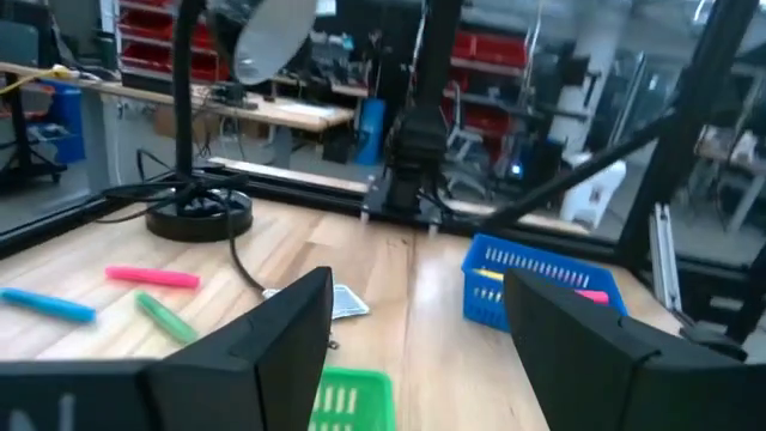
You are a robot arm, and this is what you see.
Input: To switch this shot from landscape to portrait, suppose you rotate it a quarter turn to the right, clockwise. Would the pink marker at (171,279) then sit above or below the blue marker at (52,305)?
A. above
B. below
Output: B
Input: Would moving the pink marker at (171,279) rightward in the camera view bring it horizontally closer to the blue marker at (52,305)?
A. yes
B. no
Output: B
